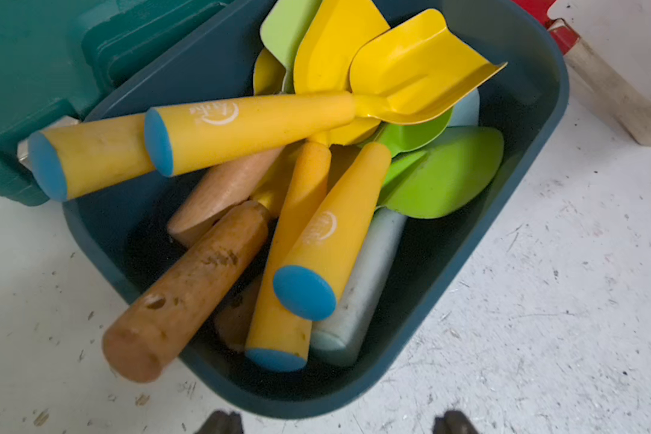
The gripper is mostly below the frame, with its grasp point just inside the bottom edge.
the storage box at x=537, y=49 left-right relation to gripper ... right
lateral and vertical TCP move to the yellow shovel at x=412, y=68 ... right by 4.6 centimetres, then up by 4.4 centimetres
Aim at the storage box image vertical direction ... up
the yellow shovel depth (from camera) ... 25.4 centimetres
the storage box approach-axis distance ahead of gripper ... 18.2 centimetres
